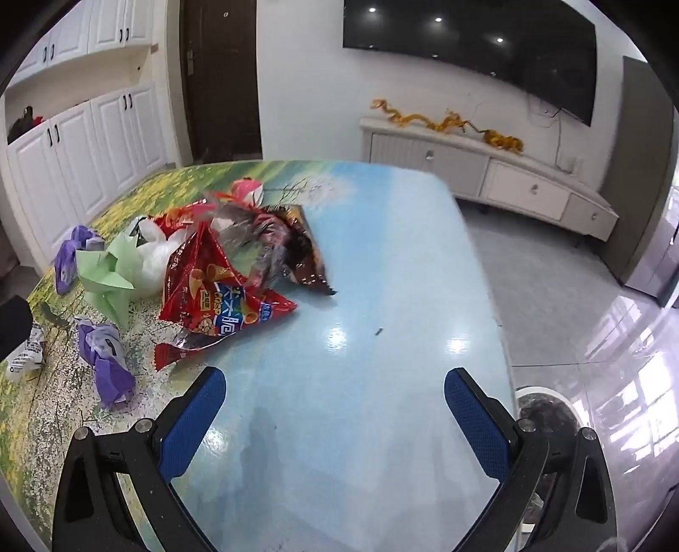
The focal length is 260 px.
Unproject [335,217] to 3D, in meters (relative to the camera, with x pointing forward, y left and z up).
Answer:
(0.259, 0.000, 0.080)

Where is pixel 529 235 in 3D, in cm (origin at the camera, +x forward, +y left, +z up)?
(110.3, -105.3, 32.9)

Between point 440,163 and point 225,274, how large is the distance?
1196mm

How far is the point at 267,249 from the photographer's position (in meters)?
0.17

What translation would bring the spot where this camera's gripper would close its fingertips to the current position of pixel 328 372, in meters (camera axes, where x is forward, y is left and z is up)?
(0.011, 0.005, -0.006)

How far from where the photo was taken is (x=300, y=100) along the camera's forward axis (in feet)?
3.73

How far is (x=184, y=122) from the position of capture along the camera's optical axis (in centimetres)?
161.8

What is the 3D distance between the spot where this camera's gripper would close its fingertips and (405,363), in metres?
0.04

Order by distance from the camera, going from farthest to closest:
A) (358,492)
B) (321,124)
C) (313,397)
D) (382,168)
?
(321,124)
(382,168)
(313,397)
(358,492)

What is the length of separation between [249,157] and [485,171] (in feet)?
6.08

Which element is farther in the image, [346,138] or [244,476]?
[346,138]

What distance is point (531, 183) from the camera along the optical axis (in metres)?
0.96

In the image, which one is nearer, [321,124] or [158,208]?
[158,208]

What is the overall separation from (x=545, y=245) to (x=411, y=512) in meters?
1.50

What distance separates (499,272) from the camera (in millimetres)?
892

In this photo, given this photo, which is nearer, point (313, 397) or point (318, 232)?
point (313, 397)

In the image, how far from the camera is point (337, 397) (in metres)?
0.13

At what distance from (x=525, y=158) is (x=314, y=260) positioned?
140.5cm

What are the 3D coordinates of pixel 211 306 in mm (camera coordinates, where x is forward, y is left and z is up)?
(138, 71, -6)

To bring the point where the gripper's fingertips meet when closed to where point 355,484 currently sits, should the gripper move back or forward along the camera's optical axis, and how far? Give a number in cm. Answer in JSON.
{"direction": "back", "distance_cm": 3.2}

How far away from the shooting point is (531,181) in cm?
94.9

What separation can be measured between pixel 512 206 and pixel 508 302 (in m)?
0.66

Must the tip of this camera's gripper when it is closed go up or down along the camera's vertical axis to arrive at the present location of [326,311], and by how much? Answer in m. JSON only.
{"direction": "up", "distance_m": 0.026}

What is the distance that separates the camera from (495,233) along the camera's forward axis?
1.09 m

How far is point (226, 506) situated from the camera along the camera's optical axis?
0.283ft

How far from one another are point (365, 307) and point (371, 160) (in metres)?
1.12

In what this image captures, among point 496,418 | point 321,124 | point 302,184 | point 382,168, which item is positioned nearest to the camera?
point 496,418
